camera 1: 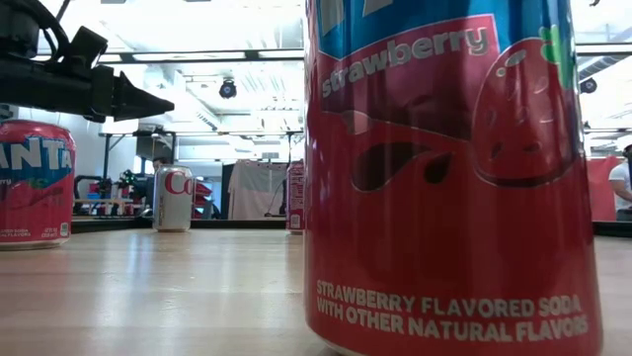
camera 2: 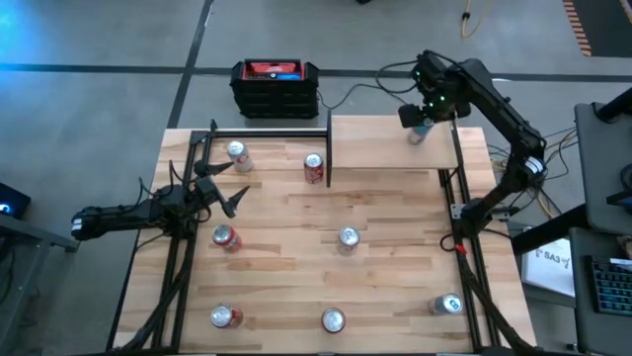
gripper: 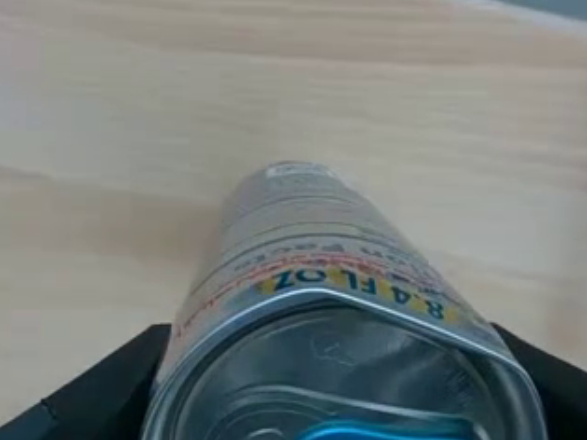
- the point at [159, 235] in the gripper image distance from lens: 21 cm
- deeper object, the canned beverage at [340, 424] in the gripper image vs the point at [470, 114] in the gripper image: the point at [470, 114] in the gripper image
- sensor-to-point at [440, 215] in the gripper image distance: 22 cm
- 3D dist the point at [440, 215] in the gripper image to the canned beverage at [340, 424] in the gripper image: 15 cm
